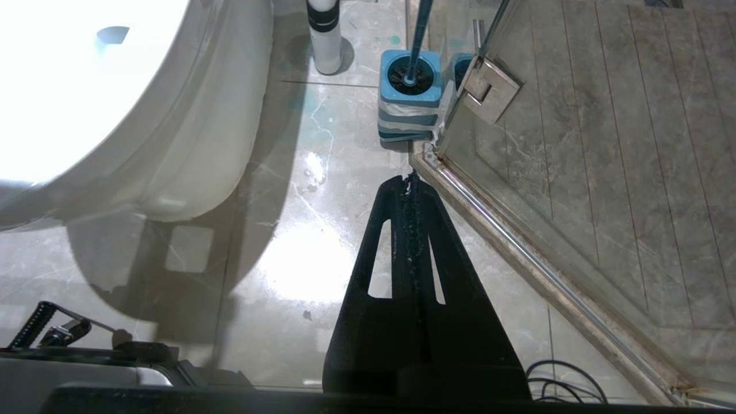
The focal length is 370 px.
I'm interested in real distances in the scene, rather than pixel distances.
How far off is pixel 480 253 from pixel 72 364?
0.582 meters

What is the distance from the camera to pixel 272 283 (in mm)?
643

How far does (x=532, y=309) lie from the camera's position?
62.3 centimetres

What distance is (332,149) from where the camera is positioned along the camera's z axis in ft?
2.373

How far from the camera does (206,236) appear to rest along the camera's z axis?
0.670m

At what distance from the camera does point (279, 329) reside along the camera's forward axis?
61.9cm

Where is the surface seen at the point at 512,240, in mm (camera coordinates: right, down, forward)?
(242, 56, 616)

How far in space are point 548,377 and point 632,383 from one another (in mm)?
132

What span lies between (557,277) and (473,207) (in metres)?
0.176

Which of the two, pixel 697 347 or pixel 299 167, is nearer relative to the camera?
pixel 697 347

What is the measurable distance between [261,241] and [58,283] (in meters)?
0.361

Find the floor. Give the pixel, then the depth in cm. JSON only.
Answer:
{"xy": [287, 229], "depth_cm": 67.2}

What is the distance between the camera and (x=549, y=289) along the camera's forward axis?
0.603 meters

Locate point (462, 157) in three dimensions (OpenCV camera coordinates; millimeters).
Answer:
(151, -79, 589)

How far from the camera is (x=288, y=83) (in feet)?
2.538

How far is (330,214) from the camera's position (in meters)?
0.681
